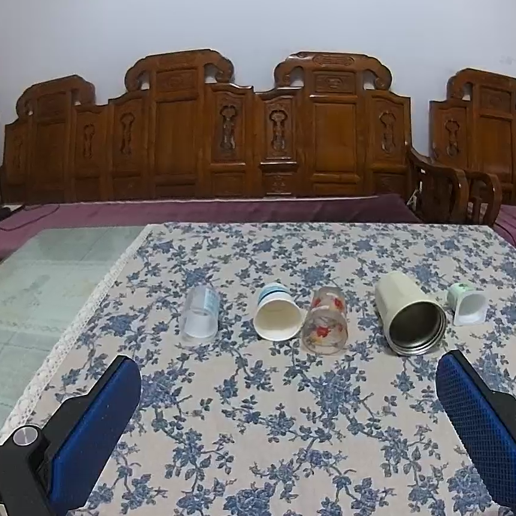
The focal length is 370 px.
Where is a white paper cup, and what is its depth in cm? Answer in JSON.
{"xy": [278, 320], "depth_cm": 53.8}
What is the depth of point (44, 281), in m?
0.689
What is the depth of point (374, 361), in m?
0.503
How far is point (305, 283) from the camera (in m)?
0.705
